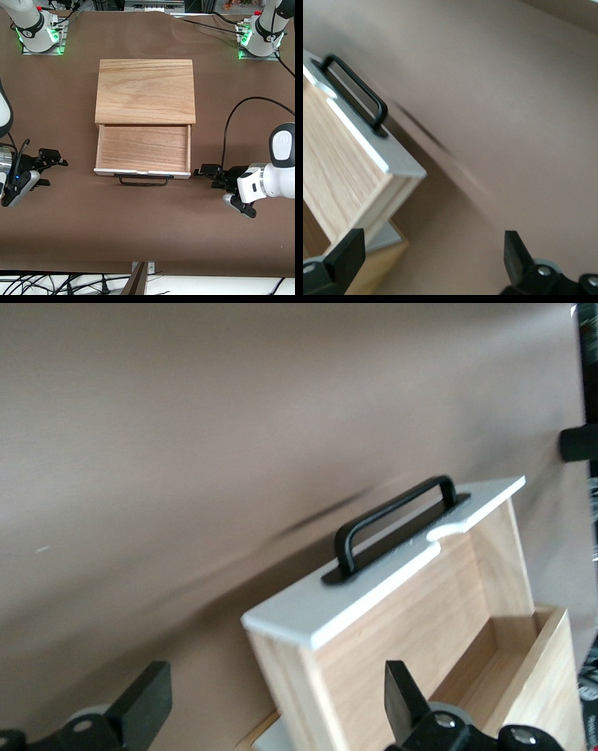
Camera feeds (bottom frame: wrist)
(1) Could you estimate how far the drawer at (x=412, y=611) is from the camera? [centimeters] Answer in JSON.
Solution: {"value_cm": 37.6}
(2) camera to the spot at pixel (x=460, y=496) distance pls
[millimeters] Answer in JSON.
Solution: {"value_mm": 366}
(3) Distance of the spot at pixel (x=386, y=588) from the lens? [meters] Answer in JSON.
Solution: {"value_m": 0.249}
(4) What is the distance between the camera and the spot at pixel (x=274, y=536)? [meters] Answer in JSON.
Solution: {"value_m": 0.411}
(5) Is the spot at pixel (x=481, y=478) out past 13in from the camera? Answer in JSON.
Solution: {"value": true}
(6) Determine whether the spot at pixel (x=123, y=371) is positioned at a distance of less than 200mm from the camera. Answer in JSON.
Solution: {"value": false}
